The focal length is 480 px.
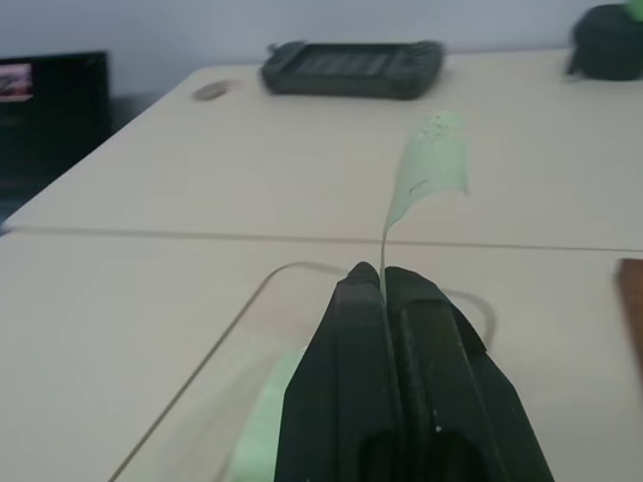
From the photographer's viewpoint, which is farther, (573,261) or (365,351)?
(573,261)

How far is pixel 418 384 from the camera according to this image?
6.2 centimetres

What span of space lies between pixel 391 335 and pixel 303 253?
0.810ft

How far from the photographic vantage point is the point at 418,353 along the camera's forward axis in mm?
65

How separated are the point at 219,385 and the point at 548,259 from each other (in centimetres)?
19.6

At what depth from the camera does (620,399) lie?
19.2 cm

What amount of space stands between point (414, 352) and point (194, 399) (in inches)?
7.48

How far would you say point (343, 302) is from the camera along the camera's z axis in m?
0.077

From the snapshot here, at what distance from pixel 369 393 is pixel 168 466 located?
0.177m

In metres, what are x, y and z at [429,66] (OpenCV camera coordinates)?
(0.112, -0.181, 0.486)

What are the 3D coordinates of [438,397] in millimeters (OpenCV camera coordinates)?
(15, 20, 59)

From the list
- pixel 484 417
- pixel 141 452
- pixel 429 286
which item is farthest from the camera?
pixel 141 452

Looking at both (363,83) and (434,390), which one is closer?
(434,390)

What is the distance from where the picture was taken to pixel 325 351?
0.226 ft

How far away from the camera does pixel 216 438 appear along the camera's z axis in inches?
8.13

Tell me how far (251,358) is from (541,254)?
0.583ft

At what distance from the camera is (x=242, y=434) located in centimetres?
20.2

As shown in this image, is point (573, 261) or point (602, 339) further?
point (573, 261)

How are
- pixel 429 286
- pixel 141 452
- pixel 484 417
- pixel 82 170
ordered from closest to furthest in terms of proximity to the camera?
pixel 484 417 → pixel 429 286 → pixel 141 452 → pixel 82 170

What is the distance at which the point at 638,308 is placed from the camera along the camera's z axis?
22.0 centimetres

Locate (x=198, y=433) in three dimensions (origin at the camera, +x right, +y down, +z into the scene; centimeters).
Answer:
(-5.5, 8.6, 21.3)

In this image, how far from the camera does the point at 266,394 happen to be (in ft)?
0.709
